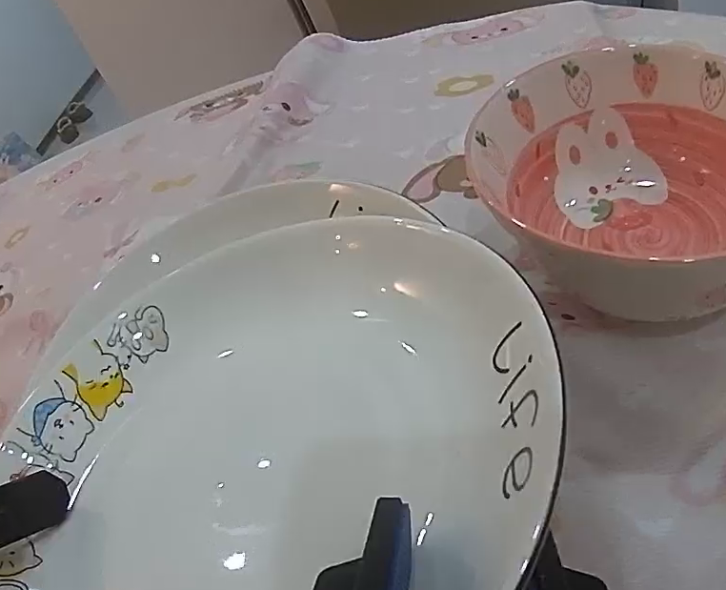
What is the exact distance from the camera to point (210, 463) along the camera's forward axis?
0.613ft

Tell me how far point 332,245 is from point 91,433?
11.7cm

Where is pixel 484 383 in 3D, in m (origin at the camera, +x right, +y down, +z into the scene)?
(0.030, 0.022, 0.140)

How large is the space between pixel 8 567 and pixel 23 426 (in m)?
0.05

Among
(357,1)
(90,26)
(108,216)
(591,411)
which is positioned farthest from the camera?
(90,26)

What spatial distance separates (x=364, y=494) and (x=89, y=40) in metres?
2.02

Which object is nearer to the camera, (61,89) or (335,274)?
(335,274)

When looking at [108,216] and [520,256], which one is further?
[108,216]

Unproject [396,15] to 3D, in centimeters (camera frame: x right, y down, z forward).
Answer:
(5.3, -60.0, 115.6)

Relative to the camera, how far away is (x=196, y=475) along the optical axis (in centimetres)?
18.6

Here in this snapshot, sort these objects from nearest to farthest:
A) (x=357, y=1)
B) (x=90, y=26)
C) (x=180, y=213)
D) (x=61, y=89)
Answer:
1. (x=180, y=213)
2. (x=357, y=1)
3. (x=90, y=26)
4. (x=61, y=89)

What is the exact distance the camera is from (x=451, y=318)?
161 millimetres

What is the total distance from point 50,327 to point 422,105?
0.27m

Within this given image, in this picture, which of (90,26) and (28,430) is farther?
(90,26)

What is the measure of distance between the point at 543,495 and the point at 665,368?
0.10 metres

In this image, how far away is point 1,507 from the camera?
0.16 meters

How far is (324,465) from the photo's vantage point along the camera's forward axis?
165 mm

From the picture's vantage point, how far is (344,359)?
0.18 meters

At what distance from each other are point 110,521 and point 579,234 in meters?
0.20

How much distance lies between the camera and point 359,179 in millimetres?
305

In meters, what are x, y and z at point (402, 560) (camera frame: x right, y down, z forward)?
(0.006, 0.048, 0.098)

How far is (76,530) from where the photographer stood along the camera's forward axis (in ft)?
0.59

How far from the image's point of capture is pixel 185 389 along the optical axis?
0.21 m
